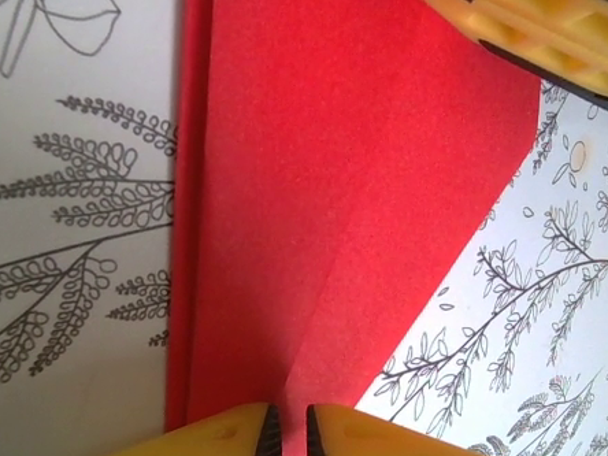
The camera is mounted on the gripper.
* **gripper advance to level with the red paper @ (359, 134):** 1 inch
* **Cam-frame gripper up/down to face the red paper @ (359, 134):** Up
